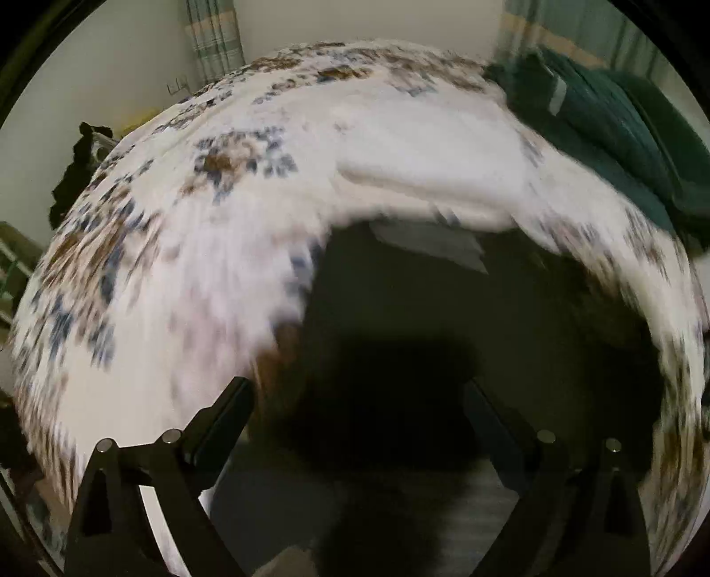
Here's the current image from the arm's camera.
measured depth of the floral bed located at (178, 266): 10.7 inches
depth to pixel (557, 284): 10.7 inches
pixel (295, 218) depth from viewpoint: 12.1 inches
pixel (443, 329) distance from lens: 9.7 inches
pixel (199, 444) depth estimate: 2.5 inches
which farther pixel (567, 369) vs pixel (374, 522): pixel (567, 369)
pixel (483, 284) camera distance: 10.6 inches
